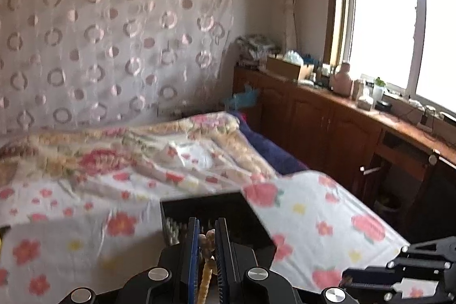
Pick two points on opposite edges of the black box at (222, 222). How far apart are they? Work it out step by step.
Real span ≈ 15.9 cm
Endpoints: (160, 207), (268, 234)
Span in the image = √((268 - 160)² + (234 - 207)²) = 111 px
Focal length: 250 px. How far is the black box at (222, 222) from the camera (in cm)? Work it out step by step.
Distance = focal length × real span / span in the image = 250 × 15.9 / 111 = 35.8 cm
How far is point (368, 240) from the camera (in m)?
0.36
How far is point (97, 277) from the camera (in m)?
0.29
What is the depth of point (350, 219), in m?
0.42
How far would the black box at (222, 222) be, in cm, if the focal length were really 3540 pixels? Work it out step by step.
Distance = focal length × real span / span in the image = 3540 × 15.9 / 111 = 507.1 cm
